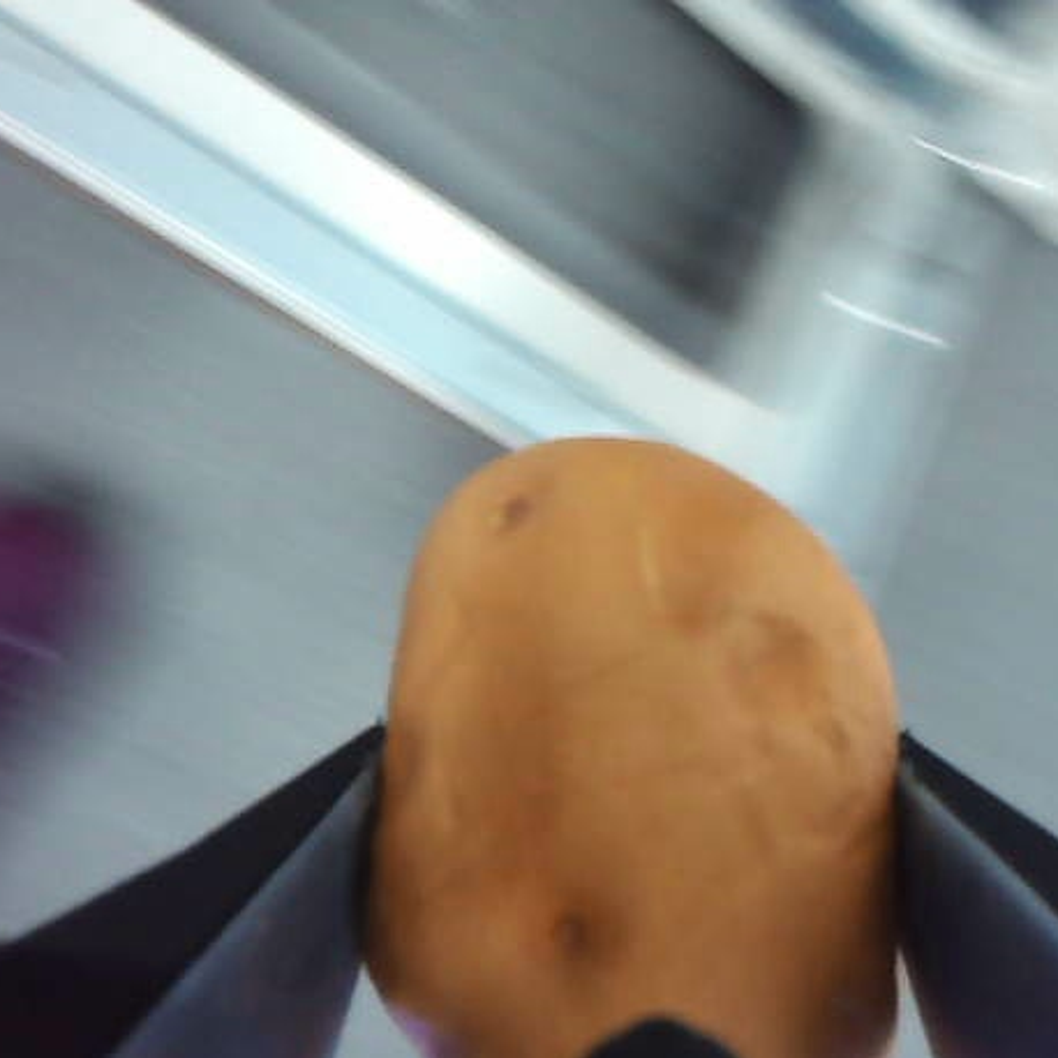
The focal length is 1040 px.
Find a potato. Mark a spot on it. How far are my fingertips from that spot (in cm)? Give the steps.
Where the fingertips would meet: at (646, 752), depth: about 13.4 cm
Potato: at (636, 825), depth: about 9.5 cm
Ahead = object depth - fingertip depth = 9.5 - 13.4 = -3.9 cm
Right of the fingertips: about -0.1 cm
Down from the fingertips: about -0.1 cm
Distance = sqrt(ahead^2 + right^2 + down^2) = sqrt((-3.9)^2 + (-0.1)^2 + (-0.1)^2) = 3.9 cm
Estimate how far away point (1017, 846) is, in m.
0.101
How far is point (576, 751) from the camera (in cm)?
9.8
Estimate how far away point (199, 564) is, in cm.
26.0
